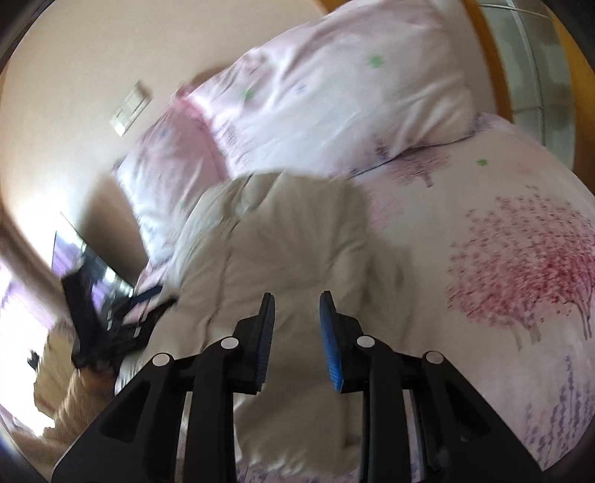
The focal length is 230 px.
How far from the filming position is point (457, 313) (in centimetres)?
15.7

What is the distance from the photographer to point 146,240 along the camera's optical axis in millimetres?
616

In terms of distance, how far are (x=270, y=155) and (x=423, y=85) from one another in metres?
0.293

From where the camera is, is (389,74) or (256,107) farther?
(256,107)

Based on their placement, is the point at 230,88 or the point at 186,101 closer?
the point at 230,88

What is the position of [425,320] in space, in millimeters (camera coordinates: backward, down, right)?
(-171, 68, 113)

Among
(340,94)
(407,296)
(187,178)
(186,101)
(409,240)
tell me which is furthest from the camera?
(187,178)

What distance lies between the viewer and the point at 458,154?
0.946ft

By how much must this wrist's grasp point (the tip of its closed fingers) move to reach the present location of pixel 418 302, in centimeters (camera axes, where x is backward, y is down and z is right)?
(-5.9, 1.8, 11.2)

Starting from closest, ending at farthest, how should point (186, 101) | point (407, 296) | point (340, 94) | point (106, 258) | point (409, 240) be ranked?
point (407, 296)
point (409, 240)
point (340, 94)
point (186, 101)
point (106, 258)

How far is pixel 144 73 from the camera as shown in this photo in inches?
15.57

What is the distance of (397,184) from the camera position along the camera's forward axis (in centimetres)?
32.2

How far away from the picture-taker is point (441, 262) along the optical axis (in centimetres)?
19.9

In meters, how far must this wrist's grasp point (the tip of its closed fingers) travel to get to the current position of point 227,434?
0.091

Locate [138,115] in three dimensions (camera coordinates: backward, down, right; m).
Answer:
(-0.487, -0.382, -0.474)

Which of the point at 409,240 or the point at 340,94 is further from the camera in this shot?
the point at 340,94

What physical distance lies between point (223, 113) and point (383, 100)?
11.83 inches

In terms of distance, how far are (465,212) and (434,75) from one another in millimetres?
220

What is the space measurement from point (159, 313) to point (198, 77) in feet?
1.771

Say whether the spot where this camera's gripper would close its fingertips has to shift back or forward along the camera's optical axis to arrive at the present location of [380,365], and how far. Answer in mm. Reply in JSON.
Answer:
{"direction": "back", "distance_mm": 67}

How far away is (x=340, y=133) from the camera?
329 millimetres

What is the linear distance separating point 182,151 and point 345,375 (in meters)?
0.584

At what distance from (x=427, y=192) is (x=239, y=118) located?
35.3 centimetres

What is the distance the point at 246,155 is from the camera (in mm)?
422

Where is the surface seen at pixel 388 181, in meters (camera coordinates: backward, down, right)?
(-0.340, -0.099, 0.147)

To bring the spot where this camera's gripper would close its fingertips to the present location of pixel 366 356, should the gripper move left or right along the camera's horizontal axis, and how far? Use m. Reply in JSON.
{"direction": "right", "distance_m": 0.023}

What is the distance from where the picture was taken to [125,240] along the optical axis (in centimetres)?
88.3
